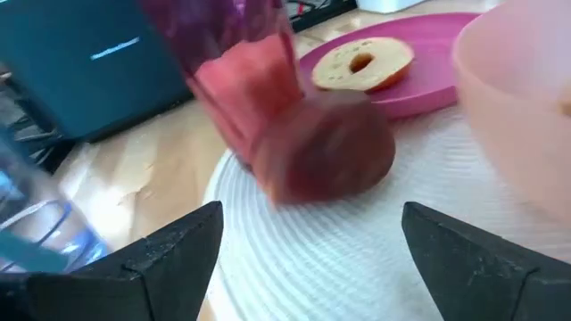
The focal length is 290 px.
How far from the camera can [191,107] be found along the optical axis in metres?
0.395

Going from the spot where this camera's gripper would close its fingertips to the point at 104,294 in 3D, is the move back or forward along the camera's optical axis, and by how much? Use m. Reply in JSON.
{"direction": "back", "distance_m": 0.062}

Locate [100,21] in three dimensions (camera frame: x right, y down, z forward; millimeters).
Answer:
(-219, -165, 333)

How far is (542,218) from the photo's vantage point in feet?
0.407

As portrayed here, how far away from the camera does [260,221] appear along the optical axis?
0.178 metres

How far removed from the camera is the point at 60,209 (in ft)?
0.570

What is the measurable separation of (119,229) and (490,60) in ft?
0.882

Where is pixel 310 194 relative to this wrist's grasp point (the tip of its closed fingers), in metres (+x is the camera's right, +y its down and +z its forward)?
(0.001, -0.003, 0.037)

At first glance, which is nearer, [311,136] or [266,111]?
[311,136]

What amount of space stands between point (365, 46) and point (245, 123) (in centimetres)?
17.8

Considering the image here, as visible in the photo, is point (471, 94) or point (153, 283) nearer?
point (153, 283)

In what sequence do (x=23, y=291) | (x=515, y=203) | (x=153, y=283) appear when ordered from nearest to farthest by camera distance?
1. (x=23, y=291)
2. (x=153, y=283)
3. (x=515, y=203)

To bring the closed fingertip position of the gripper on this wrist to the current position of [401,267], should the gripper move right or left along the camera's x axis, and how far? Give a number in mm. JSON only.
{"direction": "right", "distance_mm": 41}

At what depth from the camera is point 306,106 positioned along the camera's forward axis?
0.153 metres

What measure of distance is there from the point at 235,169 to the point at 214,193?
28 millimetres

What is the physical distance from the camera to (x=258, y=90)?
0.567 feet

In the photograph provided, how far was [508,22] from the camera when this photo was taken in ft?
0.504

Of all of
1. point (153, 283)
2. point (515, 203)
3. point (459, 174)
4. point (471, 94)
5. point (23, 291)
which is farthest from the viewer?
point (459, 174)

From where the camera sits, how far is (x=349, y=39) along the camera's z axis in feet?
1.103

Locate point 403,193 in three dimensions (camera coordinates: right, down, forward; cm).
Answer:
(6.5, 1.7, 16.1)

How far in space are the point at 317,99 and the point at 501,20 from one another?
10.7cm

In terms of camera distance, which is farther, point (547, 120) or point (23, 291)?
point (547, 120)

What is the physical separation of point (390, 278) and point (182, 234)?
0.094m

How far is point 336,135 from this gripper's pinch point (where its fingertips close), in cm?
4.7

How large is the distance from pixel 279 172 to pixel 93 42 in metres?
0.335

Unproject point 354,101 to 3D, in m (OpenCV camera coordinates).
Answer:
(0.035, -0.032, 0.151)

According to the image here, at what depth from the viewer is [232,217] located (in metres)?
0.189
